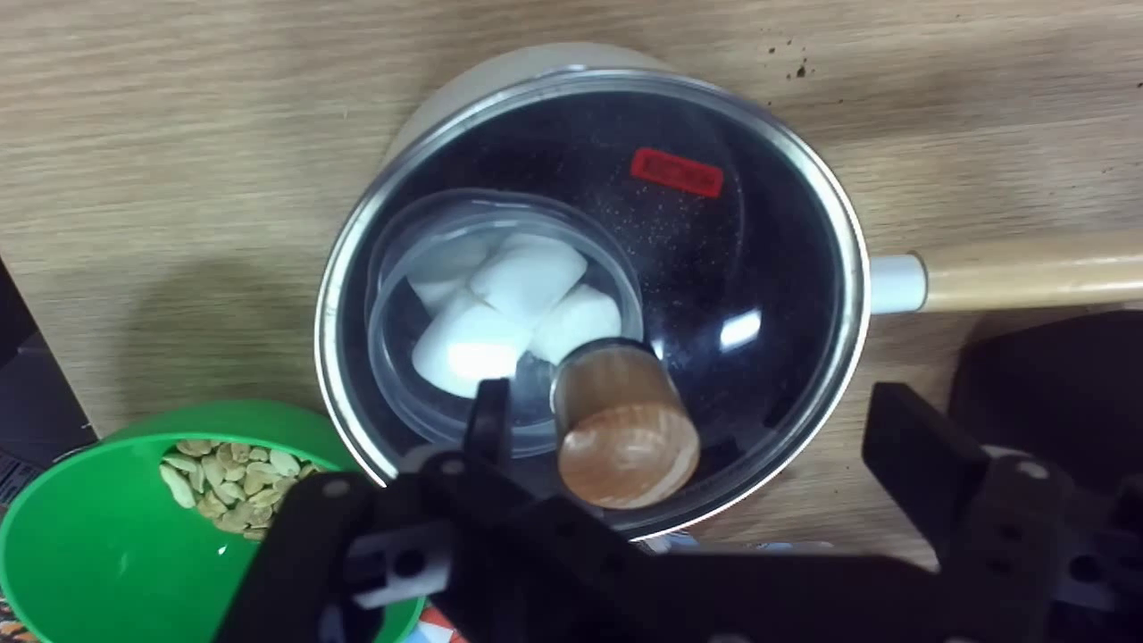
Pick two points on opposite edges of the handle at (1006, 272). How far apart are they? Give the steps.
Real span ≈ 2.4 cm
Opposite edges: (1005, 239), (1009, 308)
Apparent span = √((1009 − 1005)² + (308 − 239)²) = 69 px
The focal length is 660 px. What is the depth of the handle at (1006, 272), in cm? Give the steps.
Depth = focal length × real span / apparent span = 660 × 2.4 / 69 = 23.0 cm
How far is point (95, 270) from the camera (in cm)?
25.6
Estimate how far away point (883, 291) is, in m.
0.220
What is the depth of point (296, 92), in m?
0.233
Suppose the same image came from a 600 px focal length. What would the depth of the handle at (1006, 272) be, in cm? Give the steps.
Depth = focal length × real span / apparent span = 600 × 2.4 / 69 = 20.9 cm
